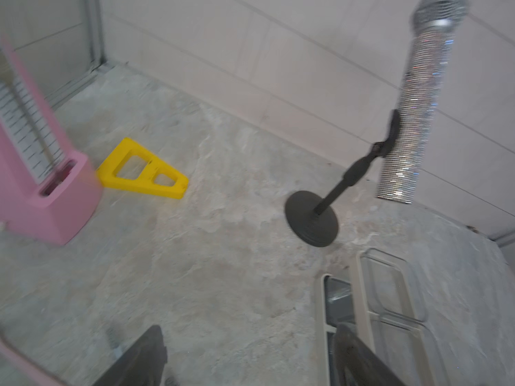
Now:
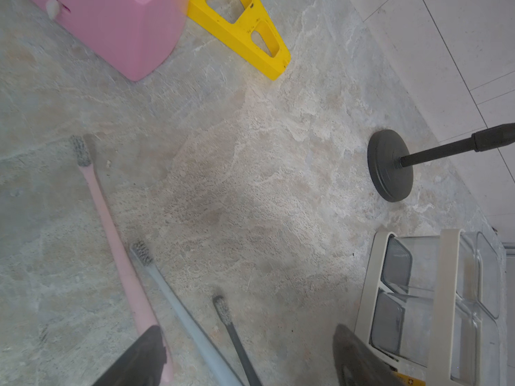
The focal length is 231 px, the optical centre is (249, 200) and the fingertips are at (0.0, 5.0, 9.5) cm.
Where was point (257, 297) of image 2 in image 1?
[192, 383]
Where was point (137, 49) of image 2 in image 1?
[55, 227]
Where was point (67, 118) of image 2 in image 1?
[12, 289]
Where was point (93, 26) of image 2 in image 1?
[27, 225]
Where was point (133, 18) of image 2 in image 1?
[43, 215]
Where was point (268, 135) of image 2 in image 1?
[182, 238]
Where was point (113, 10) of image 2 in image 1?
[33, 214]
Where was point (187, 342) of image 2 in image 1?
out of view
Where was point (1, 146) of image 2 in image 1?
out of view
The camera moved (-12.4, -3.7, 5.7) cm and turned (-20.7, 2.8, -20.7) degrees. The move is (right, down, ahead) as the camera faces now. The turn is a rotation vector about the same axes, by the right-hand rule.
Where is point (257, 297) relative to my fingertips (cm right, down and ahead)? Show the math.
In image 1: (192, 383)
Lens distortion: small
Without the rotation = (192, 383) rotated by (20.7, -2.8, 20.7) degrees = (152, 250)
Disparity in x = 152 - 257 = -105 px
Pixels from centre = 152 - 249 = -97 px
Depth = (focal length * move right - pixels from centre * move ahead) / disparity = (231 * (-12.4) - (-97) * 5.7) / (-105) = (-2864.4 - (-552.9)) / (-105) = -2311.5 / (-105) = 22.0 cm
Right of the camera ≈ 0.7 cm
Down from the camera ≈ 8.6 cm
Offset = (right, down, depth) - fingertips = (0.7, 8.6, 22.0) - (0.0, 5.0, 9.5) = (0.7, 3.6, 12.5) cm
Is that point where the fingertips would close? no
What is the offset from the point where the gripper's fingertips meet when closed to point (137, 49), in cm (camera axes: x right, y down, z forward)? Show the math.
In image 1: (55, 227)
Lens distortion: small
Without the rotation = (55, 227) rotated by (20.7, -2.8, 20.7) degrees = (37, 60)
Disparity in x = 37 - 137 = -100 px
Pixels from centre = 37 - 249 = -212 px
Depth = (focal length * move right - pixels from centre * move ahead) / disparity = (231 * (-12.4) - (-212) * 5.7) / (-100) = (-2864.4 - (-1208.4)) / (-100) = -1656 / (-100) = 16.6 cm
Right of the camera ≈ -8.0 cm
Down from the camera ≈ -10.3 cm
Offset = (right, down, depth) - fingertips = (-8.0, -10.3, 16.6) - (0.0, 5.0, 9.5) = (-8.0, -15.3, 7.1) cm
Is that point where the fingertips would close? no
